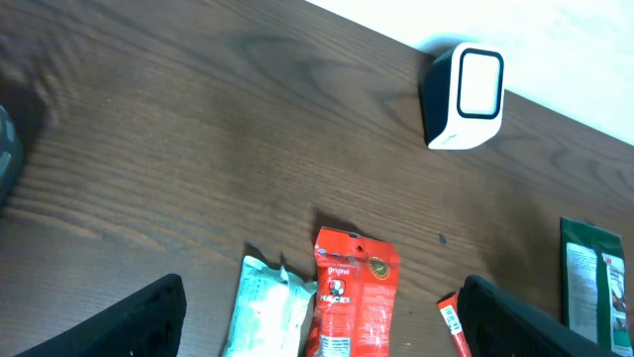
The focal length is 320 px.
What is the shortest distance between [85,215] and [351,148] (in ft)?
0.968

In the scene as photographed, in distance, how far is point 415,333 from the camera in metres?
0.392

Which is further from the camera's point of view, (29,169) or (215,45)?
(215,45)

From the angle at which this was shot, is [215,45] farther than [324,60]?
No

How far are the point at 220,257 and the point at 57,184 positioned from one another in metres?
0.167

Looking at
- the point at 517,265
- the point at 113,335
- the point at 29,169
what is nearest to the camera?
the point at 113,335

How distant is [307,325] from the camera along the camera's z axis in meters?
0.324

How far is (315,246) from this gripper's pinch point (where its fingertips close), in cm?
25.1

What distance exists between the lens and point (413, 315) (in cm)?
39.6

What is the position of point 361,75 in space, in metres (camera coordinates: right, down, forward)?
(0.057, -0.141, 0.441)

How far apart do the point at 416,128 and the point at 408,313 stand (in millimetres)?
246

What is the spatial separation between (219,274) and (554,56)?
20.65 inches

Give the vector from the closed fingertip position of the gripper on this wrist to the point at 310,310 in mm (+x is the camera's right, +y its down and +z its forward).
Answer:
(-8, 101, 232)

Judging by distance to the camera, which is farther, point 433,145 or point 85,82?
point 433,145

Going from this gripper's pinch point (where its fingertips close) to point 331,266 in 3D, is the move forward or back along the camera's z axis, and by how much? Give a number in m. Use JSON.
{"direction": "forward", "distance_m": 0.241}

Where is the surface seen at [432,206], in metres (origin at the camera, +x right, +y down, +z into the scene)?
(0.153, 0.038, 0.436)

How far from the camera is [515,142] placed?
0.515 meters

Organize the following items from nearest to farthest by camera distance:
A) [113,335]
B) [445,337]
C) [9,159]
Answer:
[113,335] → [9,159] → [445,337]

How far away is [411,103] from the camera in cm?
46.0

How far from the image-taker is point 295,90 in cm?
40.3

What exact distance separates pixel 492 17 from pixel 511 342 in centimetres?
45.0

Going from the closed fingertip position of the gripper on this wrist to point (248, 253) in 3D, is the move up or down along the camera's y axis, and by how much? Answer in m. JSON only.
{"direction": "down", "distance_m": 0.046}

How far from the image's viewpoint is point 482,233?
0.456 m

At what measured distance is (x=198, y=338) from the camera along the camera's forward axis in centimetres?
31.5

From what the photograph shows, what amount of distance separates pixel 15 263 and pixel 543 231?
652mm

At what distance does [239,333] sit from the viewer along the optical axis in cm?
30.5

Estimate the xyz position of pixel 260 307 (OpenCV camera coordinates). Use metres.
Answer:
(-0.058, 0.126, 0.313)
